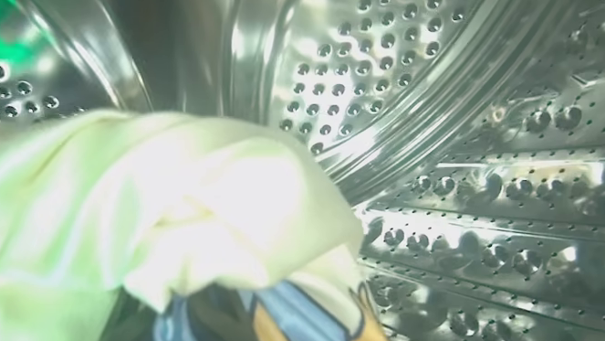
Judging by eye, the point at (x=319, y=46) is 0.307 metres from the camera.
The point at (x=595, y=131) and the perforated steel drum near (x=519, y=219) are 0.057 metres apart.
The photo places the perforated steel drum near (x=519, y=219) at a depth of 0.278 metres.
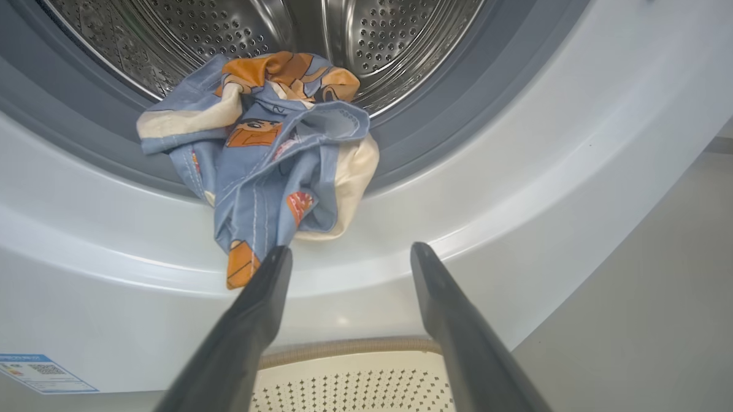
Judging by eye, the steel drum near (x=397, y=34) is 0.463 metres from the camera.
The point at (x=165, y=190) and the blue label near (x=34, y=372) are 0.269 metres apart.
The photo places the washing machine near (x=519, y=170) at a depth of 0.197 metres.
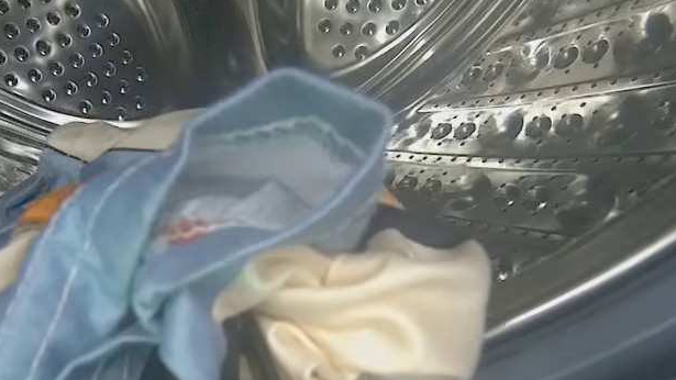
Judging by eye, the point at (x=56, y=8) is 0.327 metres from the camera.
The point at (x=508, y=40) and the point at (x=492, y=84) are 0.030 metres apart.
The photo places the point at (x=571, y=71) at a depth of 0.326 metres.
